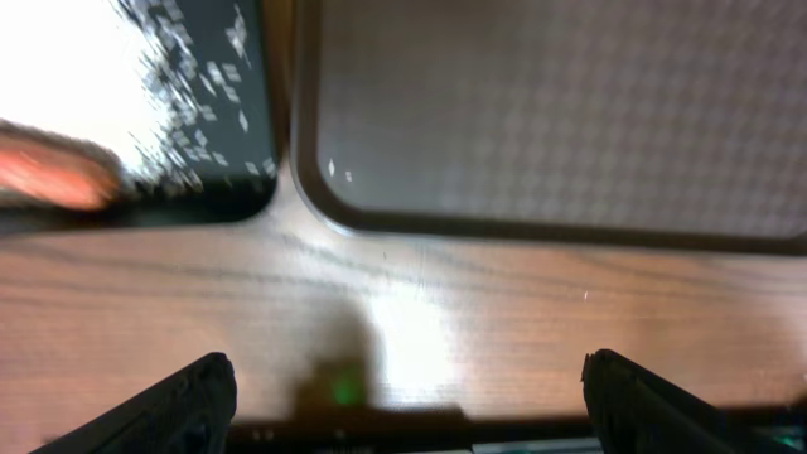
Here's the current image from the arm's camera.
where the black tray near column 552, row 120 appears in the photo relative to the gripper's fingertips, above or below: above
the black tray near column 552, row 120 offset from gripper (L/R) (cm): right 9.4
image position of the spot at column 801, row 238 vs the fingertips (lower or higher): higher
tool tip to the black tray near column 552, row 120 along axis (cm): 19.5
